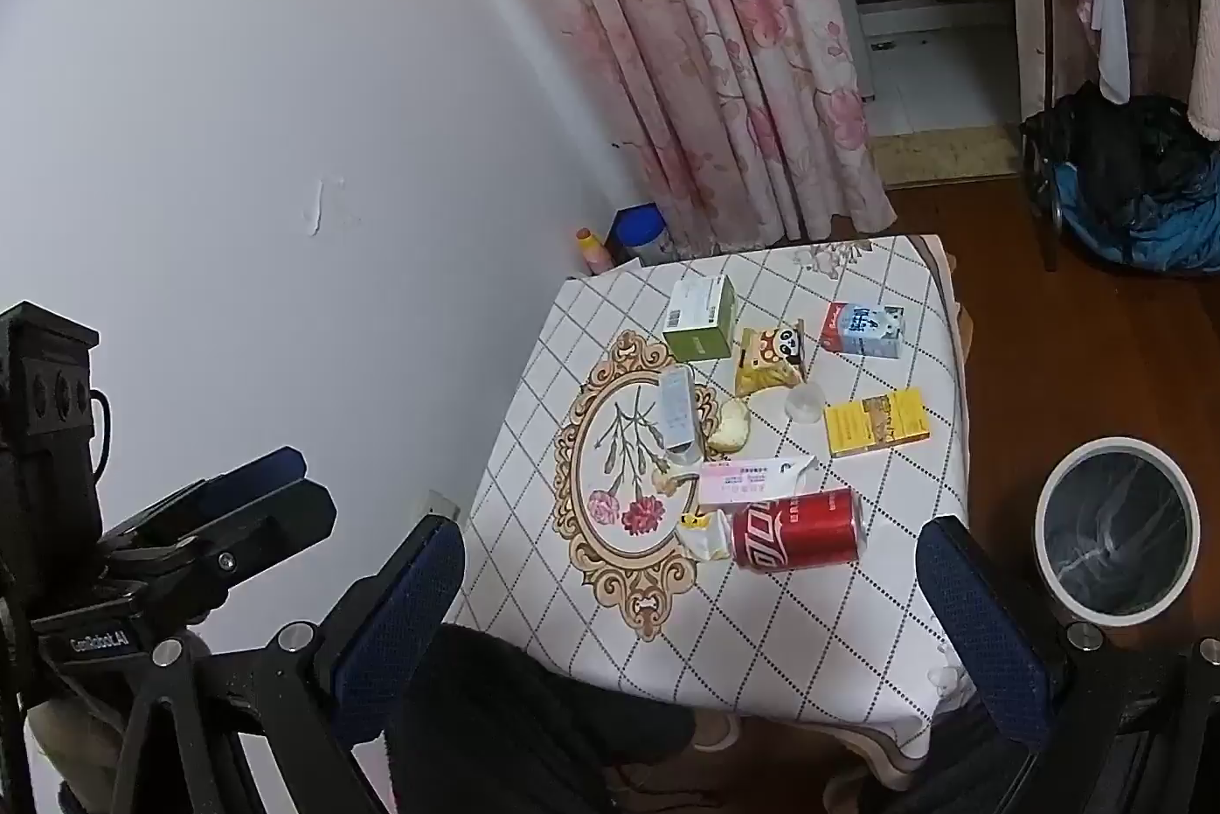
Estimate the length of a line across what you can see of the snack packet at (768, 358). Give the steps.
Physical span ≈ 6.9 cm
Edge pixels: (738, 358), (801, 358)
Span in pixels = 801 - 738 = 63 px
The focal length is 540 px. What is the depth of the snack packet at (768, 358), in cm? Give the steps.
Distance = focal length × physical span / span in pixels = 540 × 6.9 / 63 = 59.1 cm
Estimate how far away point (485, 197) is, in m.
1.071
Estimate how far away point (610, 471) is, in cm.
60.2
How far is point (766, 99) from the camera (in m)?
1.088
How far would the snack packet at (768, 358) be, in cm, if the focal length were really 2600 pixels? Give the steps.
Distance = focal length × physical span / span in pixels = 2600 × 6.9 / 63 = 284.8 cm
